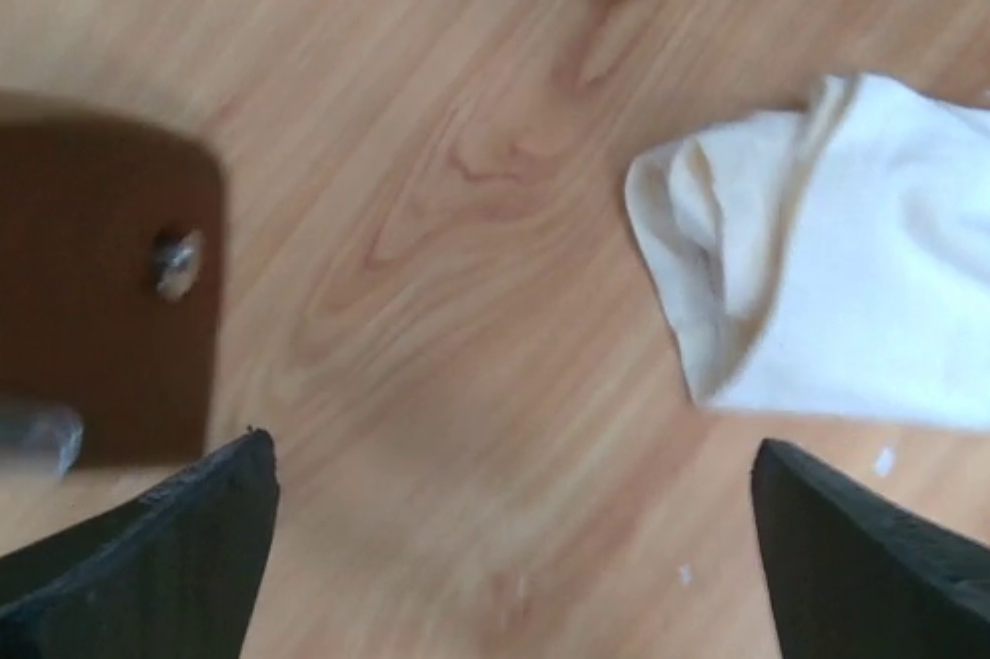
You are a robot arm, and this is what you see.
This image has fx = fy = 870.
Measured sideways from the fingers, the position of the garment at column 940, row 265 is 118 millimeters right.
The garment lies at roughly 241 millimeters from the camera.
